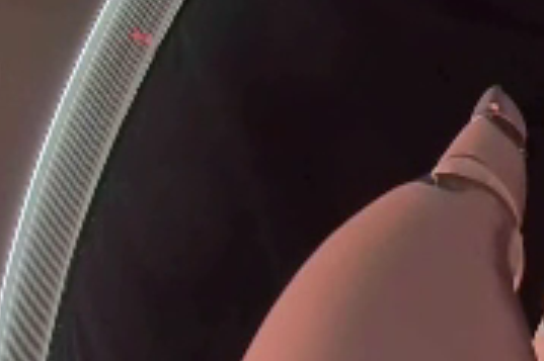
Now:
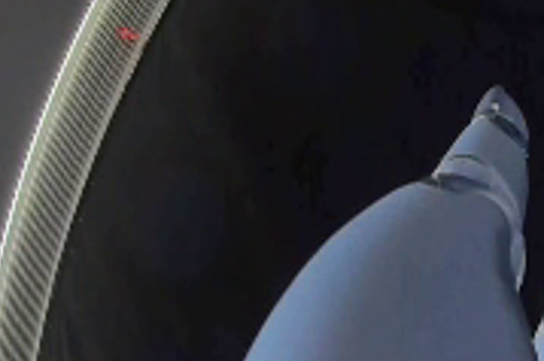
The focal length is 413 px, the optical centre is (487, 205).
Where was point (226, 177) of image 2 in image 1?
[236, 180]
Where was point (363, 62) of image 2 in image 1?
[373, 66]
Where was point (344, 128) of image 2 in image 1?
[354, 133]
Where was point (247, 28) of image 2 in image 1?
[258, 32]
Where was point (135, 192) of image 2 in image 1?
[145, 193]
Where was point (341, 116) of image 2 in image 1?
[351, 121]
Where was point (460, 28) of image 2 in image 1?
[470, 34]
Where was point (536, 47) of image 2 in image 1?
out of view
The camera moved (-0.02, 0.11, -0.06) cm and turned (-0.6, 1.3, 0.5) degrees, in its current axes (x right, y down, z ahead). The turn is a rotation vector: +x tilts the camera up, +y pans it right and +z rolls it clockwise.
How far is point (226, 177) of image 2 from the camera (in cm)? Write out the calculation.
Same point in image 1: (236, 180)
Lens distortion: too large to triangulate
Estimated depth: about 74.2 cm
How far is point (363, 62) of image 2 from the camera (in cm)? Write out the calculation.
Same point in image 1: (373, 66)
Lens distortion: too large to triangulate
Estimated depth: about 73.5 cm
